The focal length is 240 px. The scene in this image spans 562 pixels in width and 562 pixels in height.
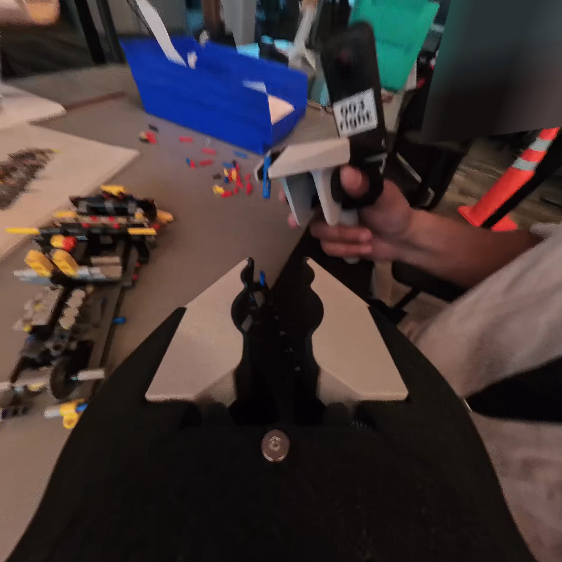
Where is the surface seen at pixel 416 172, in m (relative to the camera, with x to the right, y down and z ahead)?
(0.575, -0.462, 1.004)

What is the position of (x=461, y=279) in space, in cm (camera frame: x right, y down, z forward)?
(22.5, -0.2, 29.4)

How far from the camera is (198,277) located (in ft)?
0.850

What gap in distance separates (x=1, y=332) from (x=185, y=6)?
21.553ft

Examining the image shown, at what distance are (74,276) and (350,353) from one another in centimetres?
21.9

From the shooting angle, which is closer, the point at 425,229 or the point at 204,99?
the point at 425,229

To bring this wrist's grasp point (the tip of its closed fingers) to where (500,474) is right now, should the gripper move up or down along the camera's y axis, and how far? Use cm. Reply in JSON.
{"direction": "down", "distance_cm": 13.6}

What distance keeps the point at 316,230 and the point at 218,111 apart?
0.345 meters

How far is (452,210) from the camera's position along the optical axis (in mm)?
1886

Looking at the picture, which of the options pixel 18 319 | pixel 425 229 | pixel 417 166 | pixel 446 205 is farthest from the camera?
pixel 446 205

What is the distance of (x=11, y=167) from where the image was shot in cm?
31.2

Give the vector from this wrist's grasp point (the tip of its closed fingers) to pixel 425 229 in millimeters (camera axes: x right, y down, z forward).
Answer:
(158, -42, 106)

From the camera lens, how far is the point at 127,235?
9.11 inches

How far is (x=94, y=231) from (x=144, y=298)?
76mm

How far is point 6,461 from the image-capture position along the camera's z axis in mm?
148

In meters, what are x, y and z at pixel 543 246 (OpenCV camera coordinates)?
(0.246, -0.032, 0.221)

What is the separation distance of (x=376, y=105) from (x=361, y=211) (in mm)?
97

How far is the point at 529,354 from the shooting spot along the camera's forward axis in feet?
0.564

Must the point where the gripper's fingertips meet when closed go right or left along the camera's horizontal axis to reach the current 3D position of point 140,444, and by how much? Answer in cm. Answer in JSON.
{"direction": "left", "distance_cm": 3.2}

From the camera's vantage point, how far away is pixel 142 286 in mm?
240

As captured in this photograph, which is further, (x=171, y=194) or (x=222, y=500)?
(x=171, y=194)

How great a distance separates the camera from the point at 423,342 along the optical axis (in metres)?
0.250

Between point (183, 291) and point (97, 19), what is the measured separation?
494.4 centimetres

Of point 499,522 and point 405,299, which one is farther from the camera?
point 405,299

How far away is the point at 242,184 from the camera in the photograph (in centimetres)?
38.6

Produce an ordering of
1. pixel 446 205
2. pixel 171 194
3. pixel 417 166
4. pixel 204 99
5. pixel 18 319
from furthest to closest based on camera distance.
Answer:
1. pixel 446 205
2. pixel 417 166
3. pixel 204 99
4. pixel 171 194
5. pixel 18 319

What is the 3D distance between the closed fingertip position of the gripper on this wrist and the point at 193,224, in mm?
203
